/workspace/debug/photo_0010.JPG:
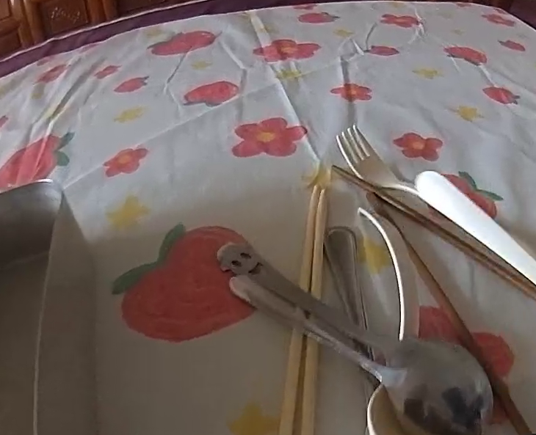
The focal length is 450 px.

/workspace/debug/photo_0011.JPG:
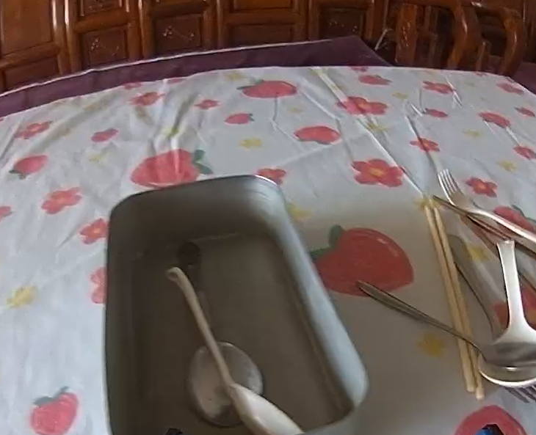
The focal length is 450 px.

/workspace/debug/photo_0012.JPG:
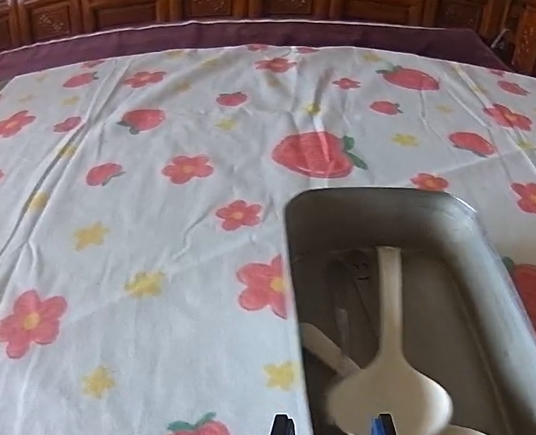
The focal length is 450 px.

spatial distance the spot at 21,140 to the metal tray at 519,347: 51.3 cm
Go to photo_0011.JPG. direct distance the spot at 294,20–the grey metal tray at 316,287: 120.5 cm
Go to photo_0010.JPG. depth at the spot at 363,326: 20.5 cm
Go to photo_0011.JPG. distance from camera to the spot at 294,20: 127.0 cm
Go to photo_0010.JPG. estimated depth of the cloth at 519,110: 35.4 cm
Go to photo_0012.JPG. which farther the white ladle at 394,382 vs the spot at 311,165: The spot at 311,165
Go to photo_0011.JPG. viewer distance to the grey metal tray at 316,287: 24.7 cm
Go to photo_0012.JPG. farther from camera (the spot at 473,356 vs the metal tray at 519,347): The spot at 473,356
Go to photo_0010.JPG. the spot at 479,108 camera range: 35.4 cm
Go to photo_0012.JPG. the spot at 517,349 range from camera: 20.4 cm
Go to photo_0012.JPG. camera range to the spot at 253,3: 116.8 cm
